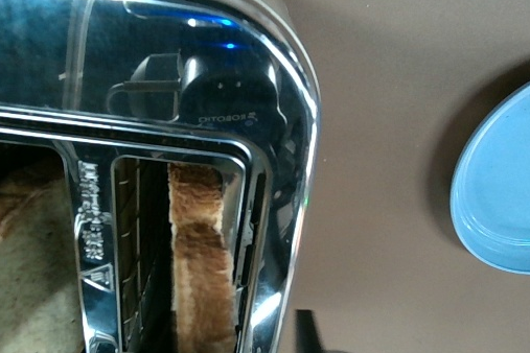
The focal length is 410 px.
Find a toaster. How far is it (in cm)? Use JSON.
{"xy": [127, 65], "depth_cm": 11.4}
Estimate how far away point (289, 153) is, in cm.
13.1
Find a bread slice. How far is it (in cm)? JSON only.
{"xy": [203, 304], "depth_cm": 11.3}
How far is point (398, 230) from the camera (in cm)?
37.0
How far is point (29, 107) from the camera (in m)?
0.119
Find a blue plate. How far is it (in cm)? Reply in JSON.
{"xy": [522, 190], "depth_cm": 34.2}
